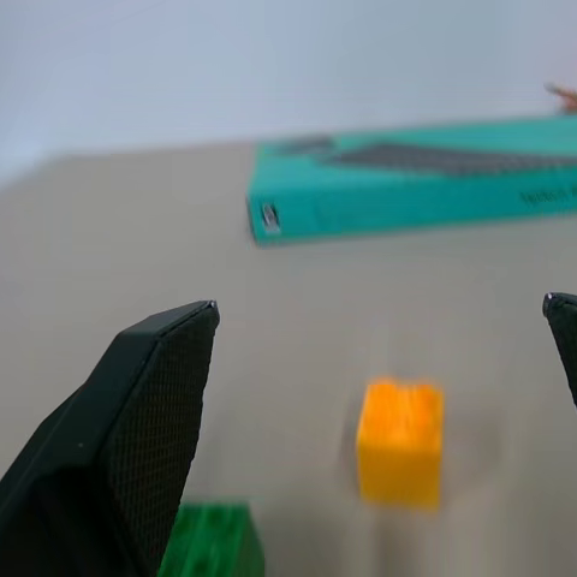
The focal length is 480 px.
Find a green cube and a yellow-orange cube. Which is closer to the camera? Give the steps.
Green cube: at (210, 555), depth ~ 13.5 cm
Yellow-orange cube: at (400, 440), depth ~ 16.9 cm
Compare the depths: 13.5 < 16.9
Closer: green cube
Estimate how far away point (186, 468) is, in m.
0.083
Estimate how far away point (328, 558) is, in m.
0.167
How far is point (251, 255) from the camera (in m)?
0.382
